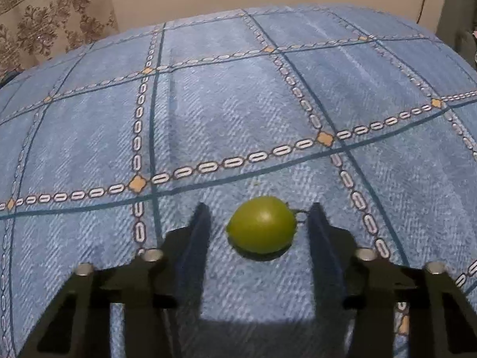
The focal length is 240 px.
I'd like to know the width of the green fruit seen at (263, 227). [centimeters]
I'd estimate 3.0 cm.
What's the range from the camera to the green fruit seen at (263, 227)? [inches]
The depth is 4.0 in.
